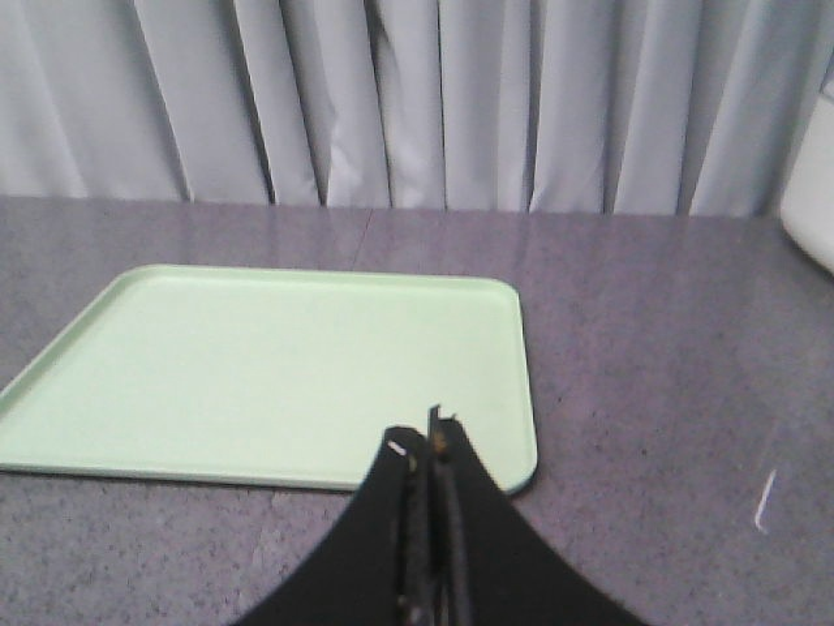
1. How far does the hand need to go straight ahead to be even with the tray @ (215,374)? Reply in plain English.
34.4 cm along the approach axis.
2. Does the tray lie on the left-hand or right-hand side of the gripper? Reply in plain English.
Hmm, left.
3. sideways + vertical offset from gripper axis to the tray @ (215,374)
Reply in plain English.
The gripper should go 15.8 cm to the left and 15.9 cm down.
